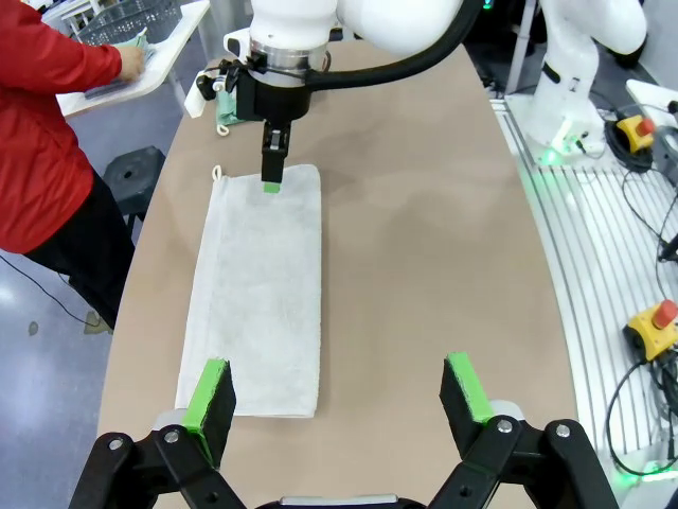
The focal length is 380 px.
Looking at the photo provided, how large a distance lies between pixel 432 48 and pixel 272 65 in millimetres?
163

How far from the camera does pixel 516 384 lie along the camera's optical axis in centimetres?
39.6

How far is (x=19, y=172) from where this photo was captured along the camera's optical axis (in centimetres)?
52.4

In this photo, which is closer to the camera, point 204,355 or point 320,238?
point 204,355

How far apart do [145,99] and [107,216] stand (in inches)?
77.25

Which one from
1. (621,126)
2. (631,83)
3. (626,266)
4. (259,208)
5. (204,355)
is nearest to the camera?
(204,355)

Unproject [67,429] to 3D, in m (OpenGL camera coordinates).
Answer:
(-1.158, -0.722, -1.237)

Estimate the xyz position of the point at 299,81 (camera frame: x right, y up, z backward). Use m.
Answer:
(-0.041, 0.192, -0.379)

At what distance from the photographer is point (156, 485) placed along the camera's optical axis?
0.088m

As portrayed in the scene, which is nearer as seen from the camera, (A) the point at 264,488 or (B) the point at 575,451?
(B) the point at 575,451

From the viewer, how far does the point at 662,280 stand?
57.2cm

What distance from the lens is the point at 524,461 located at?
3.40 inches

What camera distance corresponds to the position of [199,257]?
520 millimetres

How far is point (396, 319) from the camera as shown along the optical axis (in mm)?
451

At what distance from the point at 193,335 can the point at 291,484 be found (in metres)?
0.220

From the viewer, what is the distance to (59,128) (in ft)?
1.996

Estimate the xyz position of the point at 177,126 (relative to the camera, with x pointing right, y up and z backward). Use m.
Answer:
(-0.962, 0.804, -2.072)

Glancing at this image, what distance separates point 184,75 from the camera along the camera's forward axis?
2.324m

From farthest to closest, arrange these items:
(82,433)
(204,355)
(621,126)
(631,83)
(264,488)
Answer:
(82,433) → (631,83) → (621,126) → (204,355) → (264,488)

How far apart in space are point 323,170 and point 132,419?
1.471 ft

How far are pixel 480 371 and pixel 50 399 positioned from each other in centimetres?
178.5

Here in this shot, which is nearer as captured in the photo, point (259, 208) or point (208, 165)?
point (259, 208)

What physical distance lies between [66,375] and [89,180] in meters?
1.158
